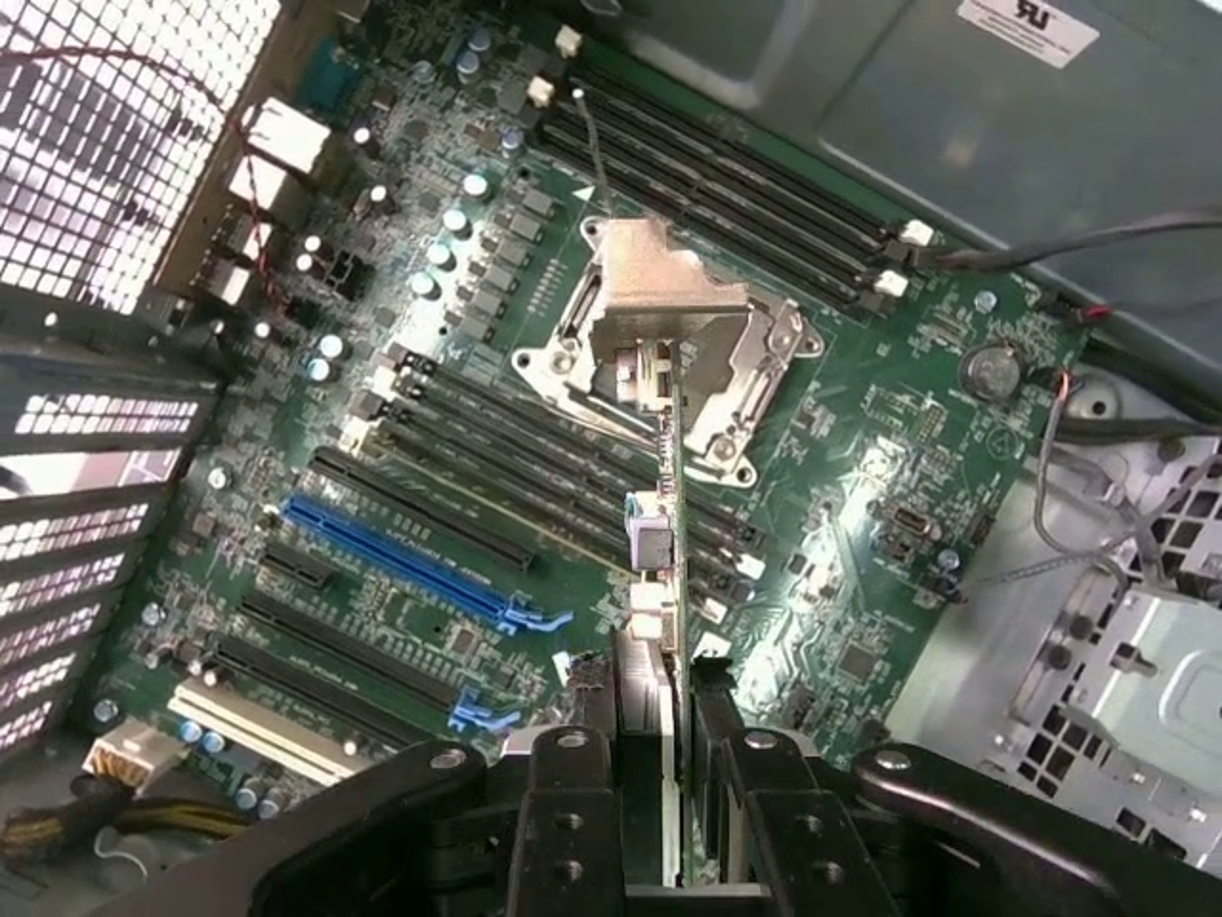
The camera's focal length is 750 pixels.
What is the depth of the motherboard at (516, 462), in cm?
28.8
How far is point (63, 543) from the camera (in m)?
0.231
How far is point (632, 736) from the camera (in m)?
0.129
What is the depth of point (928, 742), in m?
0.313
